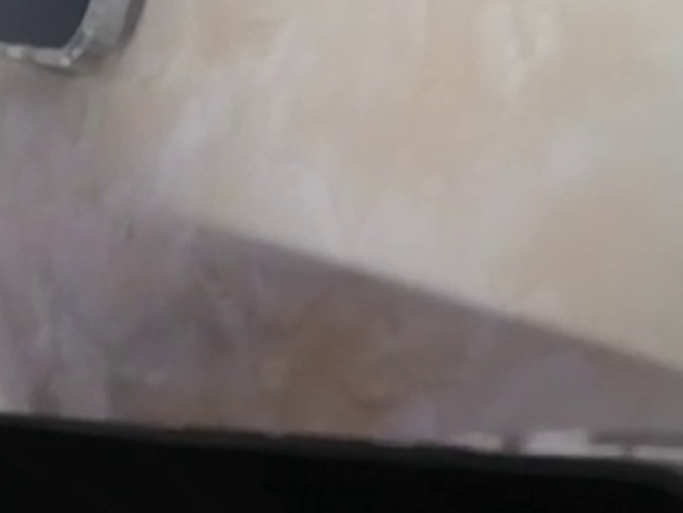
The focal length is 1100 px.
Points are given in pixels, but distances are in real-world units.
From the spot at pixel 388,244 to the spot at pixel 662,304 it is 1.9 inches.
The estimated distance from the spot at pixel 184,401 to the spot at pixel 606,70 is 3.8 inches.
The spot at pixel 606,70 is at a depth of 5.4 inches.
